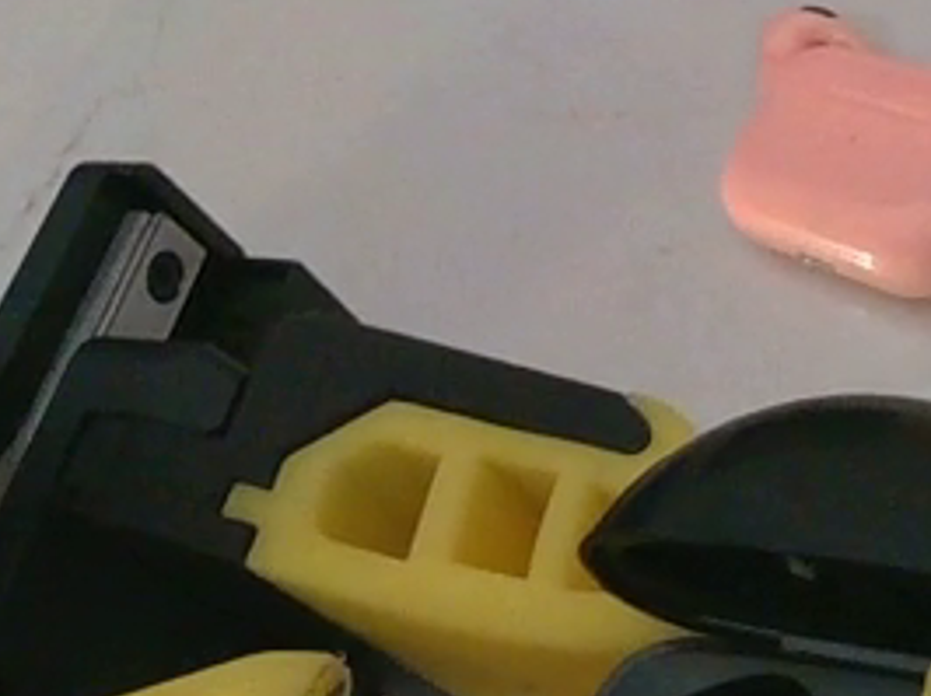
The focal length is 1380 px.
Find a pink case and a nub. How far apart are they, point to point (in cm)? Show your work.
Pink case: at (876, 159), depth ≈ 26.1 cm
Nub: at (806, 22), depth ≈ 29.5 cm
Gap across the image ≈ 3.2 cm
Depth gap = 29.5 − 26.1 = 3.4 cm
Total distance = √(gap across the image² + depth gap²) = √(3.2² + 3.4²) = 4.7 cm
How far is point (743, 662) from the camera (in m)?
0.11
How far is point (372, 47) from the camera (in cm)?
38.8
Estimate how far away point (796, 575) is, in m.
0.10
